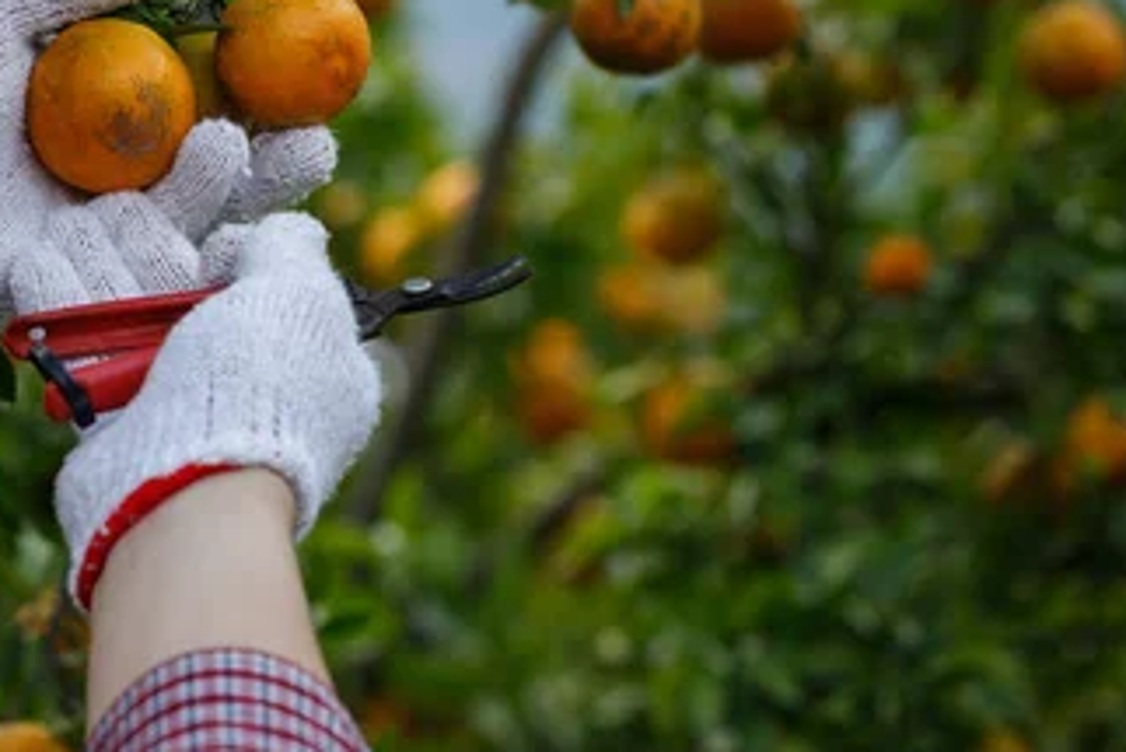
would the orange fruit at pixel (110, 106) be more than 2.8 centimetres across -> Yep.
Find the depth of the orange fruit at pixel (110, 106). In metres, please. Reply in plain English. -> The depth of the orange fruit at pixel (110, 106) is 1.233 metres.
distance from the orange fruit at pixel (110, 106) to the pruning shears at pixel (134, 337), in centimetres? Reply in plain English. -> Between the orange fruit at pixel (110, 106) and the pruning shears at pixel (134, 337), the distance is 8.6 centimetres.
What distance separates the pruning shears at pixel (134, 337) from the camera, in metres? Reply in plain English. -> The camera is separated from the pruning shears at pixel (134, 337) by 1.214 metres.
